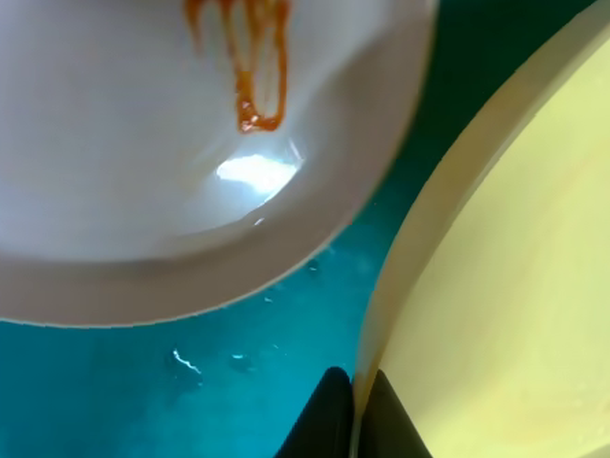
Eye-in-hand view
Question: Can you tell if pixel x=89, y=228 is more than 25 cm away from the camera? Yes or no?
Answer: No

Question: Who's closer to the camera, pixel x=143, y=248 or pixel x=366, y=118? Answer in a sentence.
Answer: Weighing pixel x=143, y=248 against pixel x=366, y=118 for camera distance, the nearer is pixel x=366, y=118.

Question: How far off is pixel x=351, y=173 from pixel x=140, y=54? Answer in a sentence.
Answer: The distance of pixel x=140, y=54 from pixel x=351, y=173 is about 7.0 cm.

